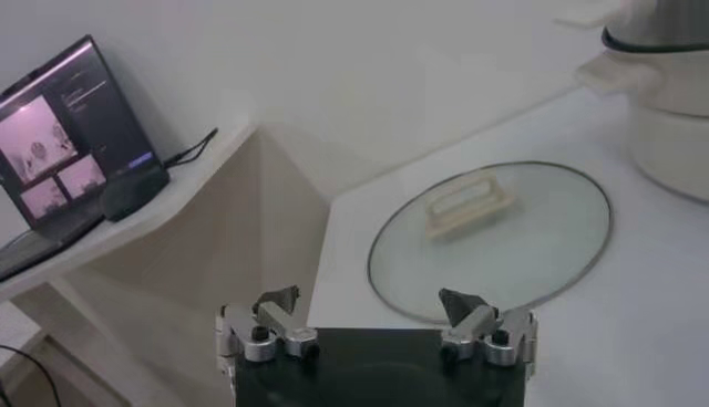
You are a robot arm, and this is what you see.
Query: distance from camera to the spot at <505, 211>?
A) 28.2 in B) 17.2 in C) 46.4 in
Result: B)
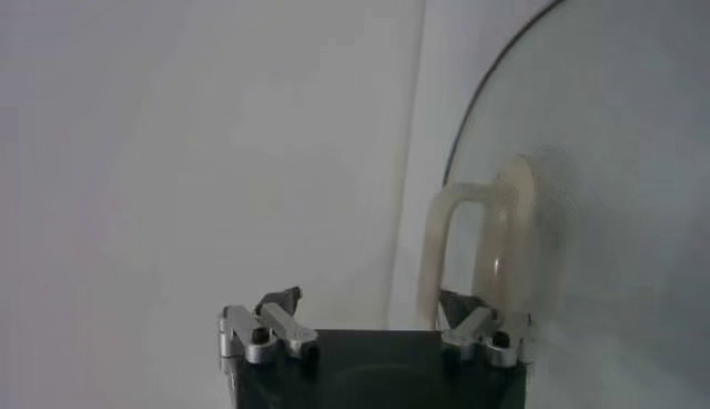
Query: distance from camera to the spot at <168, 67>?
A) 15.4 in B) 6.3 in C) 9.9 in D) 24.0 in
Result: A)
